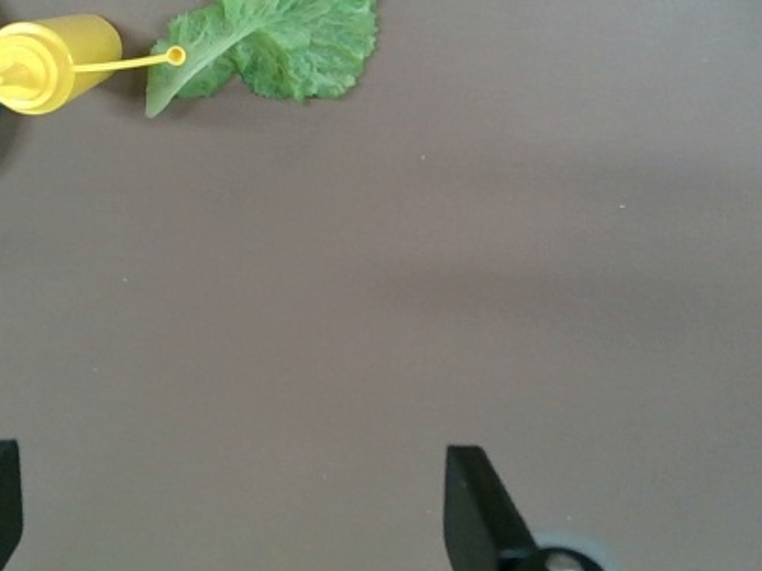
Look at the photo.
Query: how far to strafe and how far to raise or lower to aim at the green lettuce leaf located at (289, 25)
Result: Needs 1.5cm right and 13.7cm up to point at the green lettuce leaf located at (289, 25).
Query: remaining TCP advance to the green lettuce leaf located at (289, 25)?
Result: It's 33.9cm.
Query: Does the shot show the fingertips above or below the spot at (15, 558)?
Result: In the shot, the fingertips are above the spot at (15, 558).
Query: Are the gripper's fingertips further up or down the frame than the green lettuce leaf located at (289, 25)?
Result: In the frame, the gripper's fingertips appear further down.
